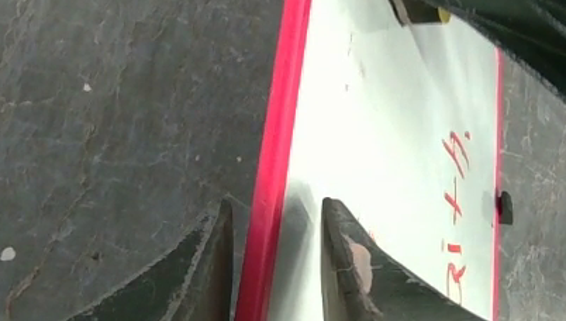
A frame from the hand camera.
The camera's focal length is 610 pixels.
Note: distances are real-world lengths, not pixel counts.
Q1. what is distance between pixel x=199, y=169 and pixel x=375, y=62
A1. The distance is about 7.1 inches.

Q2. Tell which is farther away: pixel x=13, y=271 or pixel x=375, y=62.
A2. Looks like pixel x=13, y=271.

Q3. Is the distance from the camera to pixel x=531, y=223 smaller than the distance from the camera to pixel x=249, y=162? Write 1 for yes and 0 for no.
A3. 0

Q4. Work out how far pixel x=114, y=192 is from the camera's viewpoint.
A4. The depth is 13.1 inches.

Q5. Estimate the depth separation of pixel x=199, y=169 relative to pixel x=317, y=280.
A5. 7.6 inches, approximately.

